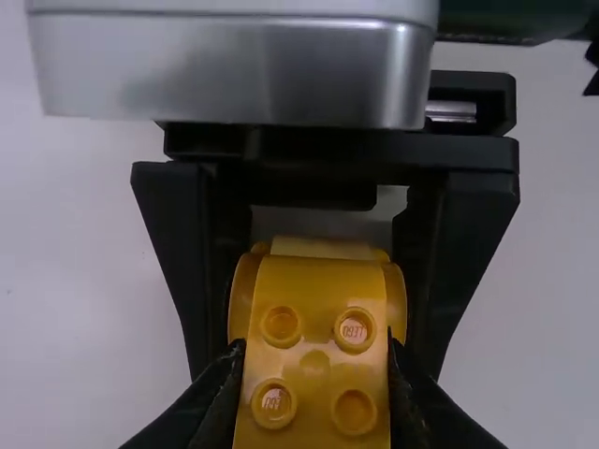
Question: Which way is the studded yellow block at 313,315 from the hand, and how far along each of the hand's axes (meters)?
Answer: The fingertips need to go 0.001 m right, 0.016 m up and 0.001 m back.

